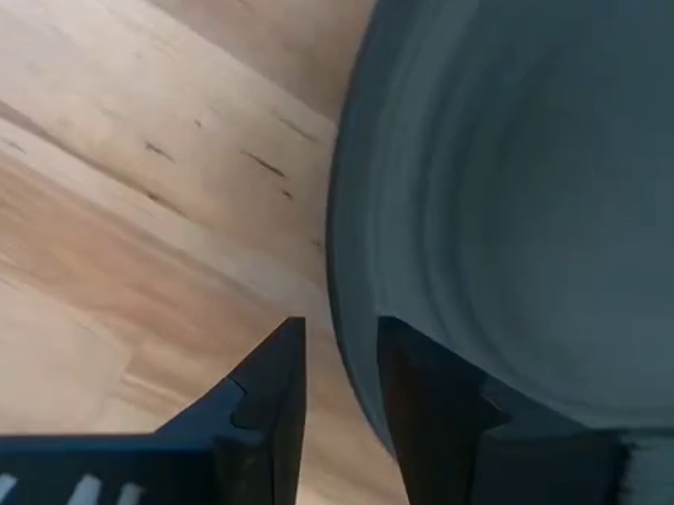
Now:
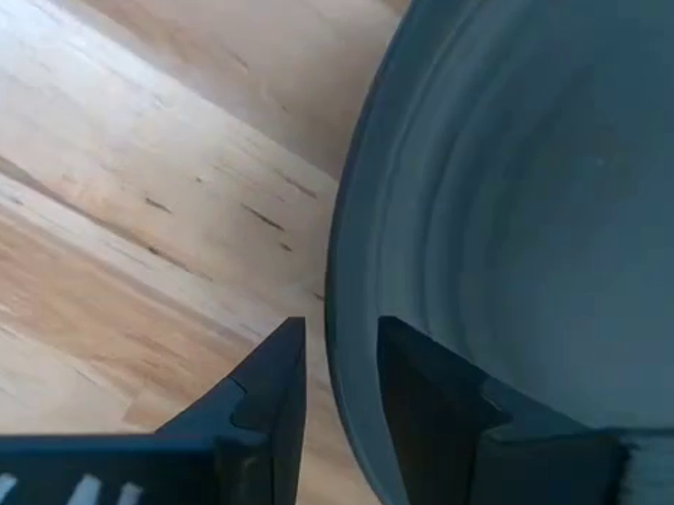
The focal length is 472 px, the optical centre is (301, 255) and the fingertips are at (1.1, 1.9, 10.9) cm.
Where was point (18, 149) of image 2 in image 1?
[16, 92]
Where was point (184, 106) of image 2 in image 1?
[183, 47]
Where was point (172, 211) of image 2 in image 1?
[172, 157]
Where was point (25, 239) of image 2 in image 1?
[25, 186]
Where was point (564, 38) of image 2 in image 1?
out of view
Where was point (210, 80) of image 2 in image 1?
[210, 19]
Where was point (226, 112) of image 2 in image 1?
[225, 52]
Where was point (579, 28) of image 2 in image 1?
out of view
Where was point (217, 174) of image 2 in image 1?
[216, 118]
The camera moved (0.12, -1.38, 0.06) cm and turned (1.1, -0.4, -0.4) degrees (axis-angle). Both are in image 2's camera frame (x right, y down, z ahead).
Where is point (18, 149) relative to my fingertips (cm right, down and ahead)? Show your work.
Match in image 1: (16, 92)
Lens distortion: small
Without the rotation = (16, 92) rotated by (-1.1, 0.4, 0.4) degrees = (23, 101)
Shift in y = 101 − 149 = -48 px
Pixels from centre = 101 − 255 = -154 px
Depth = (focal length × move down − pixels from centre × move ahead) ÷ shift = (472 × (-1.38) − (-154) × 0.06) ÷ (-48) = (-651.36 − (-9.24)) ÷ (-48) = -642.12 ÷ (-48) = 13.4 cm
Right of the camera ≈ -8.2 cm
Down from the camera ≈ -3.0 cm
Offset = (right, down, depth) − fingertips = (-8.2, -3.0, 13.4) − (1.1, 1.9, 10.9) = (-9.3, -4.9, 2.5) cm
If I closed now, would that point be between the fingertips? no
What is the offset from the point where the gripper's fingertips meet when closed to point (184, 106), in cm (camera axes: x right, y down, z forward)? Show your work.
Match in image 1: (183, 47)
Lens distortion: small
Without the rotation = (183, 47) rotated by (-1.1, 0.4, 0.4) degrees = (189, 57)
Shift in y = 57 − 106 = -49 px
Pixels from centre = 57 − 255 = -198 px
Depth = (focal length × move down − pixels from centre × move ahead) ÷ shift = (472 × (-1.38) − (-198) × 0.06) ÷ (-49) = (-651.36 − (-11.88)) ÷ (-49) = -639.48 ÷ (-49) = 13.1 cm
Right of the camera = (x − centre x) × depth ÷ focal length = (184 − 301) × 13.1 ÷ 472 = -3.2 cm
Down from the camera = (y − centre y) × depth ÷ focal length = (106 − 255) × 13.1 ÷ 472 = -4.1 cm
Offset = (right, down, depth) − fingertips = (-3.2, -4.1, 13.1) − (1.1, 1.9, 10.9) = (-4.3, -6.0, 2.2) cm
If I closed now, would that point be between the fingertips? no
